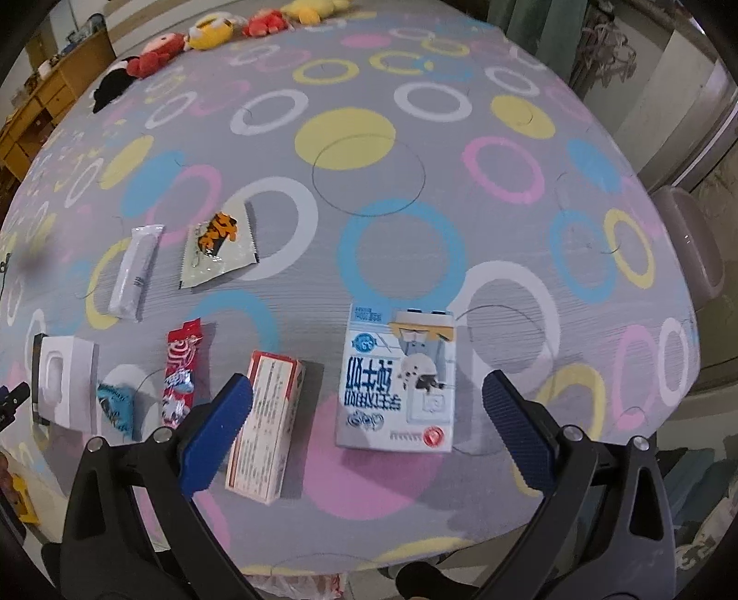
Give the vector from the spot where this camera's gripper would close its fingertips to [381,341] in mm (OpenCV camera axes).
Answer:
(5, -11, 29)

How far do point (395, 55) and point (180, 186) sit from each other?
413 millimetres

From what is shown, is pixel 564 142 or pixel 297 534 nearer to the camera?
pixel 297 534

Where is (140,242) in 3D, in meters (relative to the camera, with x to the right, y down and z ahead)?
(-0.235, -0.056, 0.217)

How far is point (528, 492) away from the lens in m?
0.16

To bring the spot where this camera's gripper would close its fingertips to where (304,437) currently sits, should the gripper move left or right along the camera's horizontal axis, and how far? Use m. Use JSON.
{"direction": "left", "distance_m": 0.045}

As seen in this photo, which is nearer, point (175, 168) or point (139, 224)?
point (139, 224)

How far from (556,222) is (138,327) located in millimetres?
421

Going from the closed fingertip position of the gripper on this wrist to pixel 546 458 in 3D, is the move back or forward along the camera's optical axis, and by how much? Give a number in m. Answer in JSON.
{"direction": "back", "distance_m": 0.068}

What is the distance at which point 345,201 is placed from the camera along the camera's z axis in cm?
24.2

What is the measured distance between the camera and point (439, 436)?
0.14 m

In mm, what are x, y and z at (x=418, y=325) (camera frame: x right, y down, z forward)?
(28, 16, 162)

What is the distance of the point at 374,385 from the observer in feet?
0.49

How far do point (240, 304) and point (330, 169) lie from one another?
153mm

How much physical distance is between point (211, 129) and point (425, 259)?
328 mm

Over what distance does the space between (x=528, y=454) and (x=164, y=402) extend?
0.21 m

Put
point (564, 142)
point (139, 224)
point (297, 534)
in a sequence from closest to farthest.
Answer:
1. point (297, 534)
2. point (139, 224)
3. point (564, 142)

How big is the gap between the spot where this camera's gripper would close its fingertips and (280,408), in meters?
0.07

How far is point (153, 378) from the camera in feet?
0.59

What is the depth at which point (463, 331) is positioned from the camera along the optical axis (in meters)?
0.20

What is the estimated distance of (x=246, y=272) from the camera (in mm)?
218

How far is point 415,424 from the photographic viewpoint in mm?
139

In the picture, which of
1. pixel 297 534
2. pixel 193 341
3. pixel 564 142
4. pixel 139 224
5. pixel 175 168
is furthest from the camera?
pixel 564 142

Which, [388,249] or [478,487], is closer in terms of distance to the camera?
[478,487]

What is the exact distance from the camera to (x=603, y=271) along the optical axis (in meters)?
0.22

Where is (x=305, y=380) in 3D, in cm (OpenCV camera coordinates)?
(-4.5, 5.8, 18.8)

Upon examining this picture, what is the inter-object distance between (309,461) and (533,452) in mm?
149
